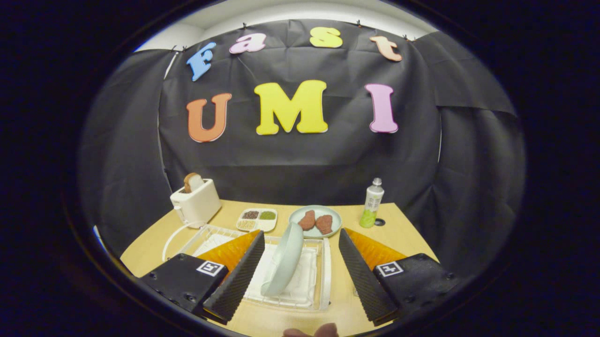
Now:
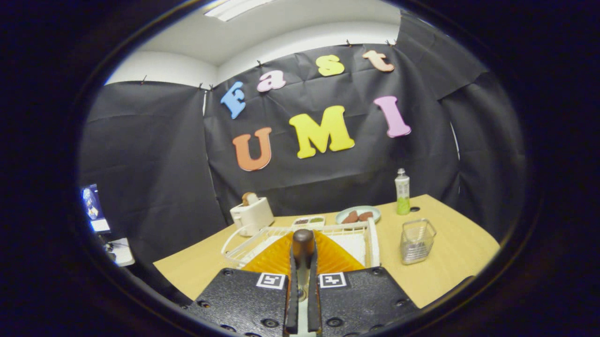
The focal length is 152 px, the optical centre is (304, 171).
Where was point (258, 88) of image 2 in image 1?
[231, 49]
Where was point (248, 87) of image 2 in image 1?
[220, 48]
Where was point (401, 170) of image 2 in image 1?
[377, 181]
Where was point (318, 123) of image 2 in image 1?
[290, 97]
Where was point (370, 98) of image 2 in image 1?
[362, 82]
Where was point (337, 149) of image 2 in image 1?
[306, 131]
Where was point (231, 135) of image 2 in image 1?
[187, 99]
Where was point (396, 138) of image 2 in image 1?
[378, 134]
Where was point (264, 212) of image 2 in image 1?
[209, 200]
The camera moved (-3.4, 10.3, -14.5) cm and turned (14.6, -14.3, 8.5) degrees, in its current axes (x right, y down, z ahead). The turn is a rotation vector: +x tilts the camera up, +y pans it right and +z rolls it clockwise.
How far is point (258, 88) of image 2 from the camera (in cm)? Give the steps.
Same point in image 1: (231, 49)
Lens distortion: too large to triangulate
Estimated depth ≈ 92.9 cm
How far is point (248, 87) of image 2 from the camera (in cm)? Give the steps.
Same point in image 1: (220, 48)
Lens distortion: too large to triangulate
Estimated depth ≈ 95.3 cm
